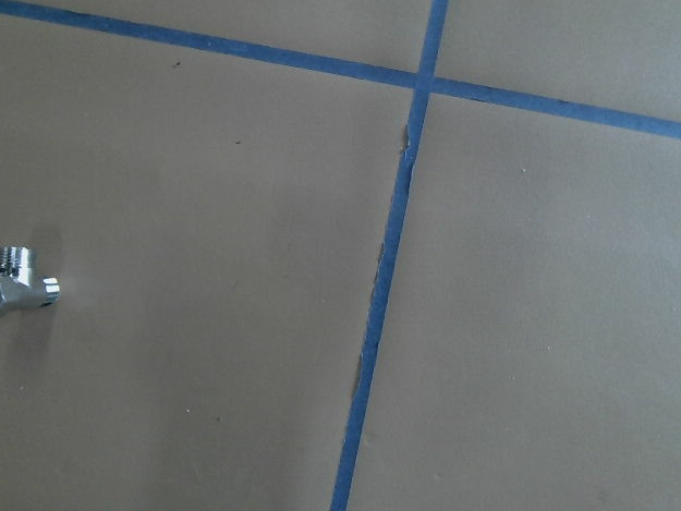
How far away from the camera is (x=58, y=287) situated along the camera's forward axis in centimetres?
33.0

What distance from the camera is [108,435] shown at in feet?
1.076

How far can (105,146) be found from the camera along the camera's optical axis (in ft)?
1.087

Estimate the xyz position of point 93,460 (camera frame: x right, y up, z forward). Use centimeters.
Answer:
(-16.1, -13.4, 32.8)

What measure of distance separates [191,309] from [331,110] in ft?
0.521

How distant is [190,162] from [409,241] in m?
0.152

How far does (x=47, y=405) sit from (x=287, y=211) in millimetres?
202

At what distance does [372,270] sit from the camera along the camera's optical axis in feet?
1.069

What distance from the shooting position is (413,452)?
1.060 feet

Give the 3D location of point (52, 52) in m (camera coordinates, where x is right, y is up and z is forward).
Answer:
(-0.191, 0.135, 0.333)

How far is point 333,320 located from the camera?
326 mm

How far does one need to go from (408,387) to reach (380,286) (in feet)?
0.221

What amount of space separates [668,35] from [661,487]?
0.953ft

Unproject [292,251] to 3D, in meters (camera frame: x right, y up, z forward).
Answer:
(-0.031, 0.003, 0.327)

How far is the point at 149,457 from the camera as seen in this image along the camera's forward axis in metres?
0.327

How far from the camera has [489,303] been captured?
324 mm

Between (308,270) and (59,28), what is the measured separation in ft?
0.758

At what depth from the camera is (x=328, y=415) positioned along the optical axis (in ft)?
1.066
